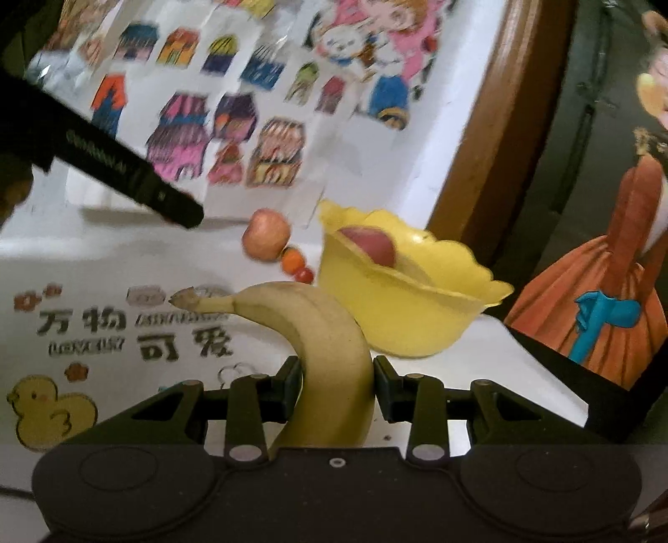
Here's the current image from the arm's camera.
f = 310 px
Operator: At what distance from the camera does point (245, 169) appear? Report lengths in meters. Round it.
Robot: 0.37
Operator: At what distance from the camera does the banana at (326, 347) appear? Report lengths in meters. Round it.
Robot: 0.13
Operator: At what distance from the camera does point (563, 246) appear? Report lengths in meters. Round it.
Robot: 0.63
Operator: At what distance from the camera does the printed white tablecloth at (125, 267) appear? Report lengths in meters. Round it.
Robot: 0.28
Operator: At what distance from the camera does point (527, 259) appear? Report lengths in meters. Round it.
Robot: 0.67
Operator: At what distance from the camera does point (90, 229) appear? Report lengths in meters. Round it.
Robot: 0.29
